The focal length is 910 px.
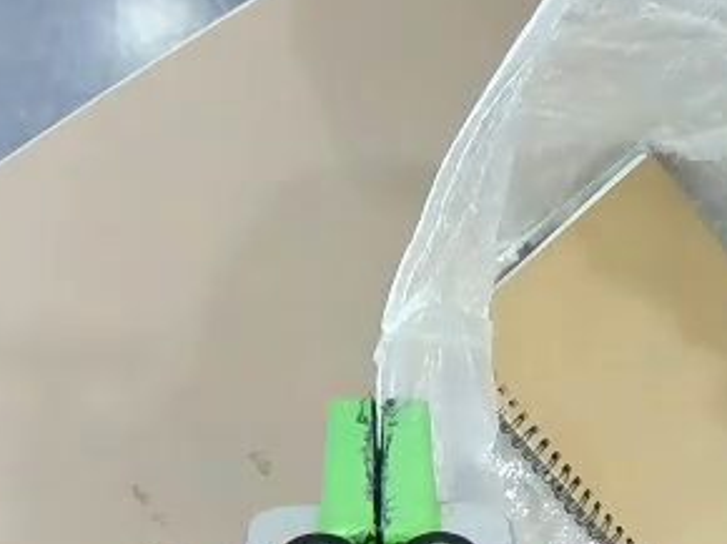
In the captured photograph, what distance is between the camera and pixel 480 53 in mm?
442

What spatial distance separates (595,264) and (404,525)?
0.968 ft

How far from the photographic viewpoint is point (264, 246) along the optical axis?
424 mm

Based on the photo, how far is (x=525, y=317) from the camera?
389 millimetres

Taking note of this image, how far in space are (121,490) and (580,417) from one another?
21.1cm

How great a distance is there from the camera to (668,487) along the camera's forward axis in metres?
0.391

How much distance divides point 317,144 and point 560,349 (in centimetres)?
15.0

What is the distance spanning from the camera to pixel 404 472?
126 millimetres

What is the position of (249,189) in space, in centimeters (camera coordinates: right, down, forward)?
(-5.4, -3.9, 42.6)

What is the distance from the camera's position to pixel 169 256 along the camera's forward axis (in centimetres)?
42.0

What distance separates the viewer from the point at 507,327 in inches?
15.29

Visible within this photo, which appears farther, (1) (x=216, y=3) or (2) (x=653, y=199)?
(1) (x=216, y=3)

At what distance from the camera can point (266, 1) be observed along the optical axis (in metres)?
0.437

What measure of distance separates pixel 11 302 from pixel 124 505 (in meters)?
0.109

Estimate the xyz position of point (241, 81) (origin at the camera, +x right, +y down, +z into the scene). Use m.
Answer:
(-0.059, -0.092, 0.432)

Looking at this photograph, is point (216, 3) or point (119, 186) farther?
point (216, 3)

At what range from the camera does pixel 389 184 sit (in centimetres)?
43.2

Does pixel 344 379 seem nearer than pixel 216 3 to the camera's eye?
Yes

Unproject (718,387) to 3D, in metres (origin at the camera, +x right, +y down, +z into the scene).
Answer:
(0.163, 0.055, 0.396)

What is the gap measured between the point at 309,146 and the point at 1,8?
41.86 inches

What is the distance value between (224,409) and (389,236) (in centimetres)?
11.2
